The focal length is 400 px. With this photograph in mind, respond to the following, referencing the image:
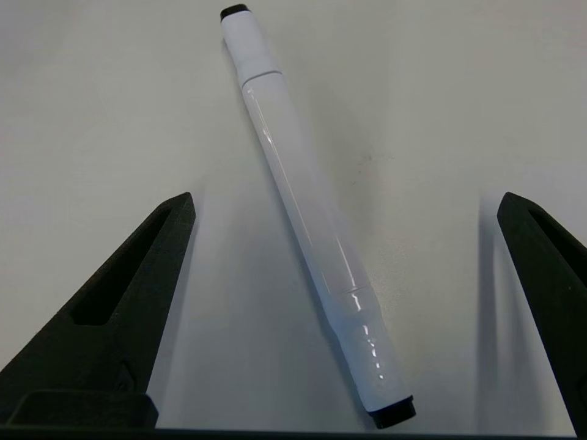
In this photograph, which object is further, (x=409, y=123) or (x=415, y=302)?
(x=409, y=123)

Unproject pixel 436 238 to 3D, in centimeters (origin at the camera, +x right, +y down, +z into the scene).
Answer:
(5.2, 0.7, 14.1)

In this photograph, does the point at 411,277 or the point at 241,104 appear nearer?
the point at 411,277

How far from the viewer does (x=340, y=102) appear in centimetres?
16.2

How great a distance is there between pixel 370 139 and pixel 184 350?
103 millimetres

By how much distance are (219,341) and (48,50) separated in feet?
0.470

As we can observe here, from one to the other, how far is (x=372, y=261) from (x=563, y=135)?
9.7cm

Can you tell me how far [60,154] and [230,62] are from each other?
0.253 ft

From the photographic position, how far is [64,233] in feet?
0.464

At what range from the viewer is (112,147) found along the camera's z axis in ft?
0.507

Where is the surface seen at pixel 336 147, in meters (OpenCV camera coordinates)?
(0.017, -0.028, 0.155)

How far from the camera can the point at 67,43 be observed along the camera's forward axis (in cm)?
17.2

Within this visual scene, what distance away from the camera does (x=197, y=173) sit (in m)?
0.151

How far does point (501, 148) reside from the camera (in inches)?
6.05

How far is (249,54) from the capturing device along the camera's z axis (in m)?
0.149

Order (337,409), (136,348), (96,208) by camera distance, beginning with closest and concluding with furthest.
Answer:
1. (136,348)
2. (337,409)
3. (96,208)

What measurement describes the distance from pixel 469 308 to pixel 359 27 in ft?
0.423

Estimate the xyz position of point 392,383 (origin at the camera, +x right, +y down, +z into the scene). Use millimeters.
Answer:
(28, 46, 109)

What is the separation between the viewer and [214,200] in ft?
0.484

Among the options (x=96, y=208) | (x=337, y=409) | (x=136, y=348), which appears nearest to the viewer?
(x=136, y=348)

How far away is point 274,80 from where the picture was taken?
14.5cm

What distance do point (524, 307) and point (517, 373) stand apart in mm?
22

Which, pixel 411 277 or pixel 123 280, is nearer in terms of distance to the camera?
pixel 123 280
